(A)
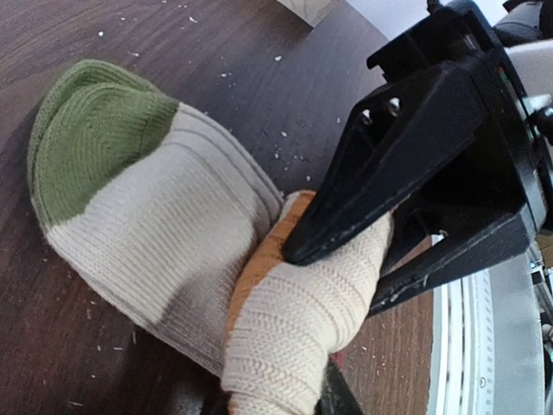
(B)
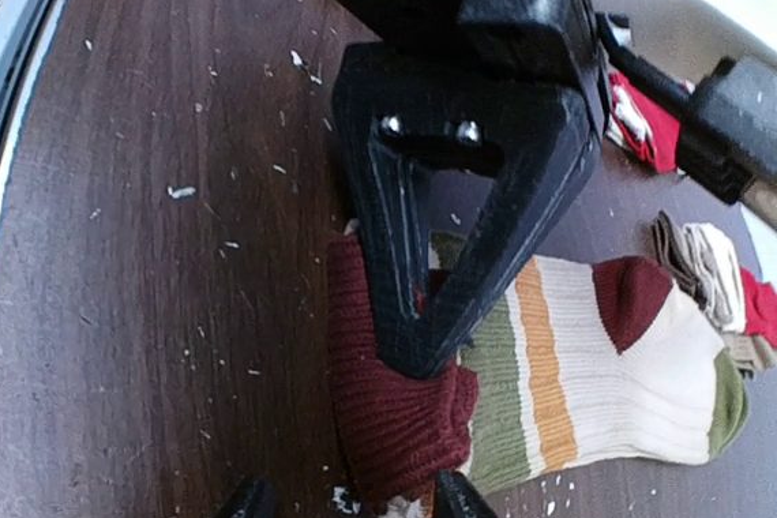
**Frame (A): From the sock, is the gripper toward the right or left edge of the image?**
right

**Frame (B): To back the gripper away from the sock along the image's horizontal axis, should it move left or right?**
left

